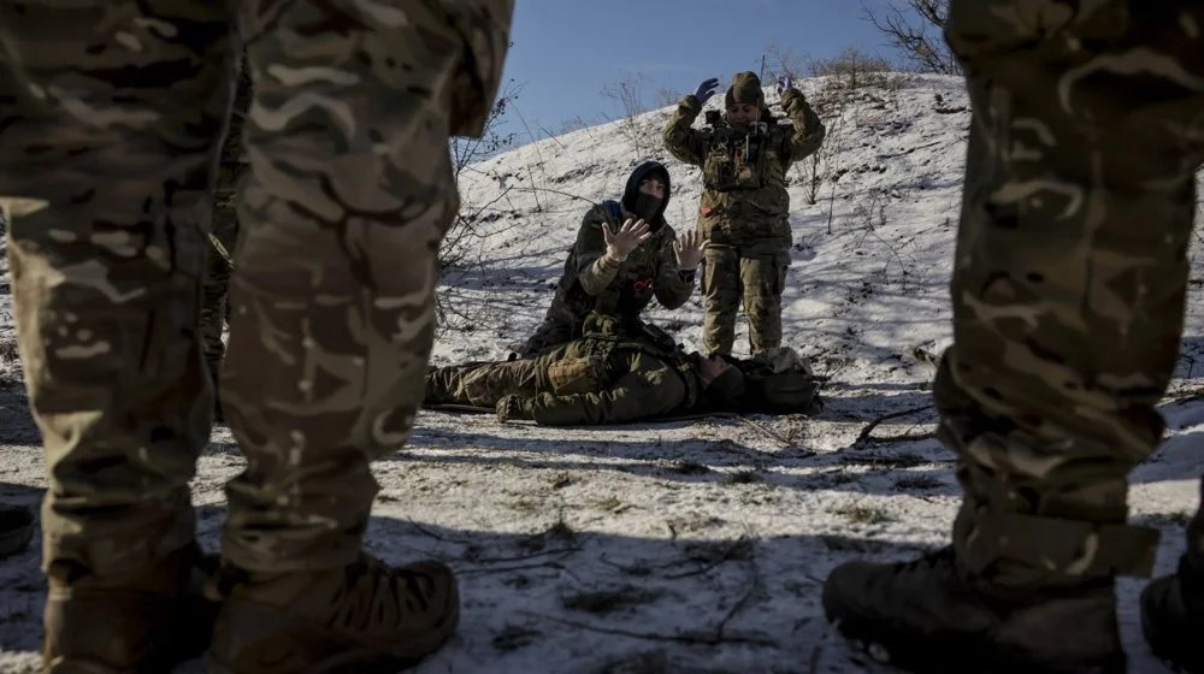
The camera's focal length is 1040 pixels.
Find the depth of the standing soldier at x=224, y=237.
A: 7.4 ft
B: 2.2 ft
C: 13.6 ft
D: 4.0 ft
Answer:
C: 13.6 ft
